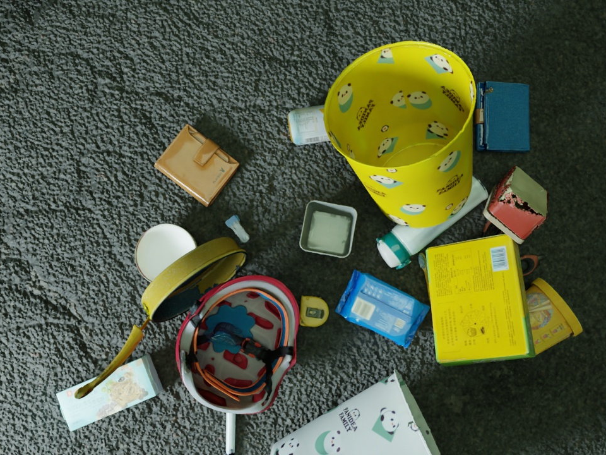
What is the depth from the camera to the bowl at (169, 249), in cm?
108.0
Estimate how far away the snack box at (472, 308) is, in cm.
101.4
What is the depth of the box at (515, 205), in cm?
102.3
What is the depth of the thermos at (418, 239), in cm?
108.0
